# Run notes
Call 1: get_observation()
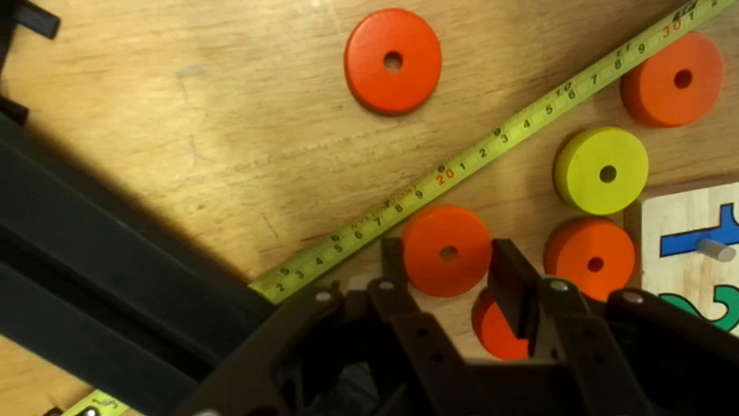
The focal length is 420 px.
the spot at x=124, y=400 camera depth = 166 millimeters
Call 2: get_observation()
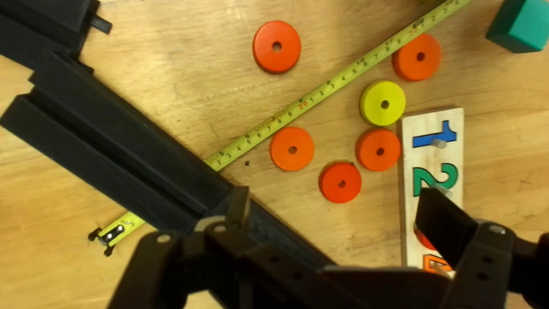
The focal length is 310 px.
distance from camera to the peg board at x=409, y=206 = 282 millimeters
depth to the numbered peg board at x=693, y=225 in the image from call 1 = 180 millimeters
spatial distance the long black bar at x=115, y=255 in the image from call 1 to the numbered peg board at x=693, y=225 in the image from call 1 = 228 millimeters
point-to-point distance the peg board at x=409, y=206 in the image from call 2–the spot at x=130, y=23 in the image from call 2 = 272 millimeters
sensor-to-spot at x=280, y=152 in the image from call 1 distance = 170 millimeters
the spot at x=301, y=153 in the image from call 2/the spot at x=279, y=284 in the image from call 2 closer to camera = The spot at x=279, y=284 in the image from call 2
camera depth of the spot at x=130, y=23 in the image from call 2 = 229 millimeters
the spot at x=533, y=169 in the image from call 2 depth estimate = 298 millimeters
